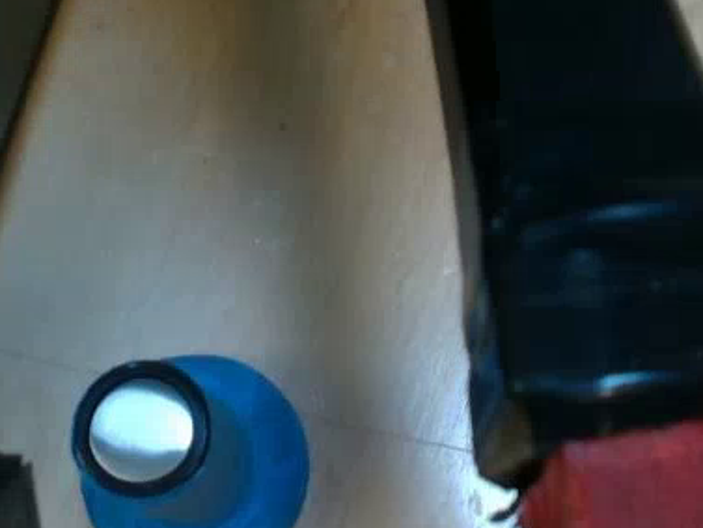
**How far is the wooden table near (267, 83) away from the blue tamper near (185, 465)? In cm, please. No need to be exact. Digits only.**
13

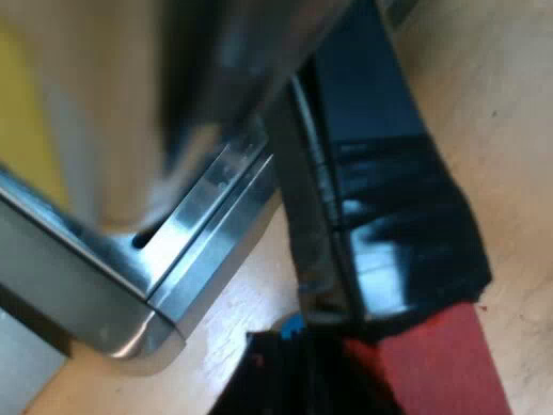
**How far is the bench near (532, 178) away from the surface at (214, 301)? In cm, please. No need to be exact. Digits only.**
18

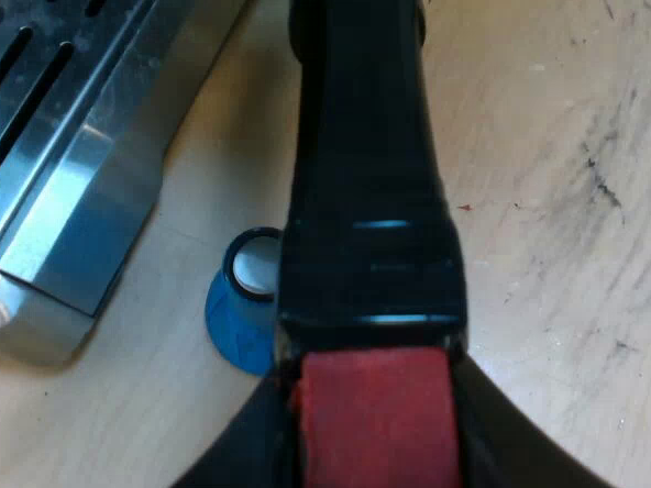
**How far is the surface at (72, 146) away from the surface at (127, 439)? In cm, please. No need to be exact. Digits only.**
11

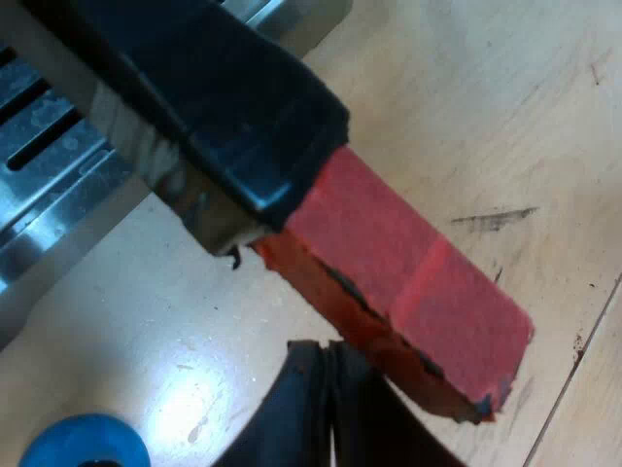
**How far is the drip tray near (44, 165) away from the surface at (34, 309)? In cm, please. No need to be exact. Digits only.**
7

